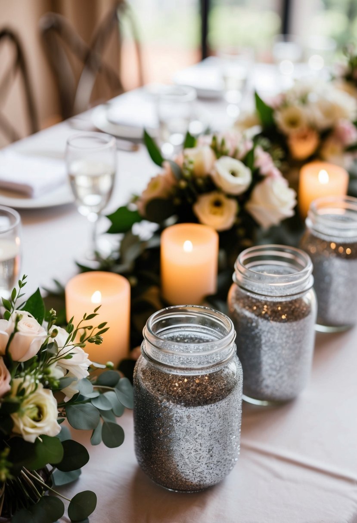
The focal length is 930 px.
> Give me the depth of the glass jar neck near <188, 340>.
roughly 80.5 centimeters
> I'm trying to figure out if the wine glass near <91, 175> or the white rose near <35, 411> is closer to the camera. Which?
the white rose
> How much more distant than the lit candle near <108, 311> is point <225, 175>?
roughly 13.5 centimeters
